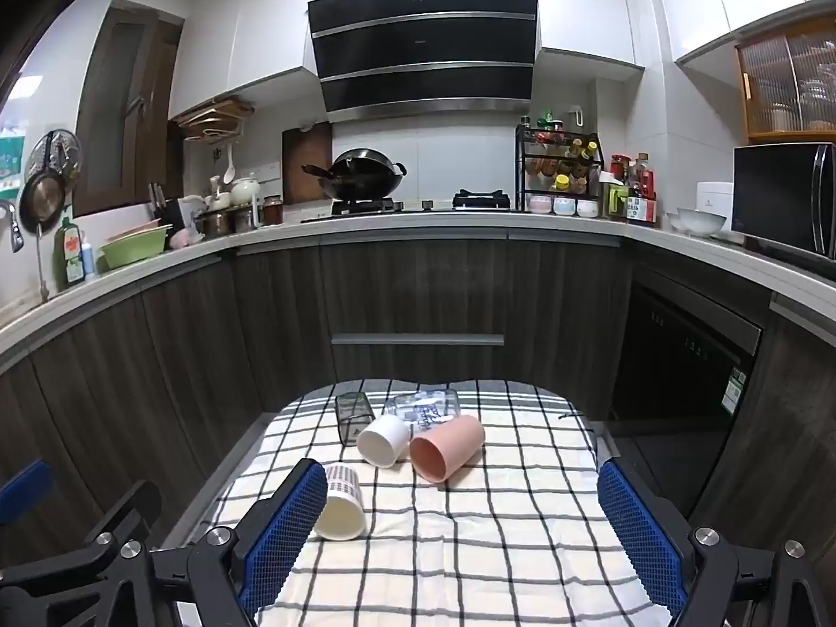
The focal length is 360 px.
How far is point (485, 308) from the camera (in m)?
1.104
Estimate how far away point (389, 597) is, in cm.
31.7
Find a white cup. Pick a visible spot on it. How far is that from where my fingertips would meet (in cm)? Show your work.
Where the fingertips would meet: pixel (464, 462), depth ≈ 12.9 cm
White cup: pixel (384, 439), depth ≈ 49.4 cm
Ahead = object depth − fingertip depth = 49.4 − 12.9 = 36.5 cm
Right of the fingertips ≈ -11.2 cm
Down from the fingertips ≈ 7.1 cm
Total distance = √(ahead² + right² + down²) = √(36.5² + (-11.2)² + 7.1²) = 38.8 cm
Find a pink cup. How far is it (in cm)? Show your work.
Location: (439, 451)
Edge pixels: (414, 466), (483, 432)
Size in pixels = √((483 − 414)² + (466 − 432)²) = 77 px
Real size ≈ 11.6 cm
Distance from the camera = focal length × real size / size in pixels = 360 × 11.6 / 77 = 54.2 cm
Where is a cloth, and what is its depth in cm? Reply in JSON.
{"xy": [490, 590], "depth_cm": 33.0}
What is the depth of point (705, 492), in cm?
58.2
